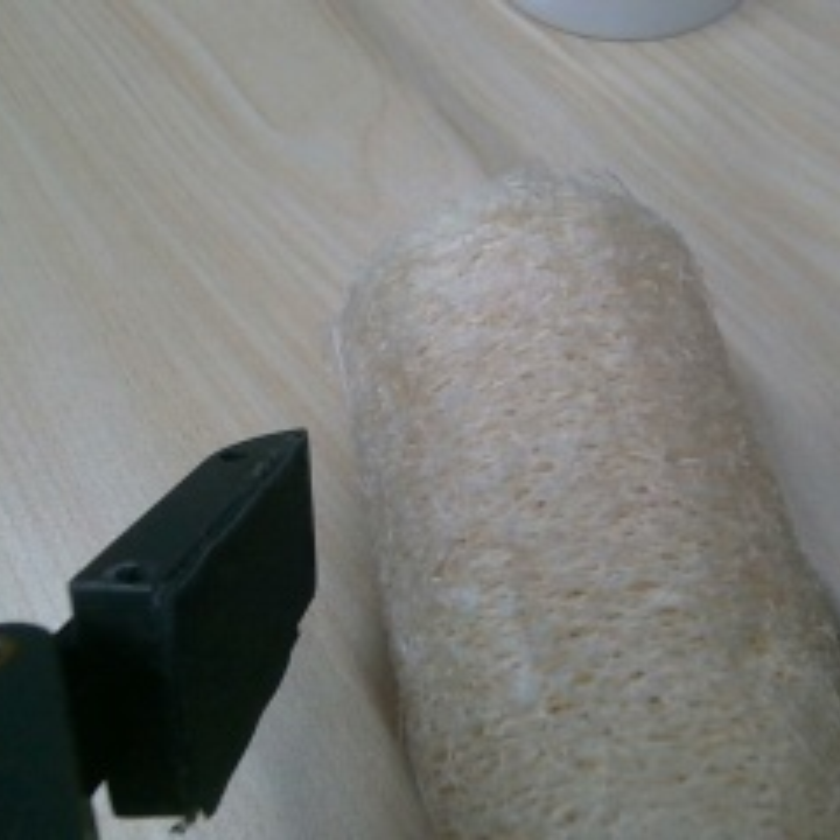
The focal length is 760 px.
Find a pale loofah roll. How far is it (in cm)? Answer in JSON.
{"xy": [631, 691], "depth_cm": 6.4}
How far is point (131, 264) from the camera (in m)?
0.147
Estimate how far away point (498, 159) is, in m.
0.157
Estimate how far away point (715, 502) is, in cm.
7.5
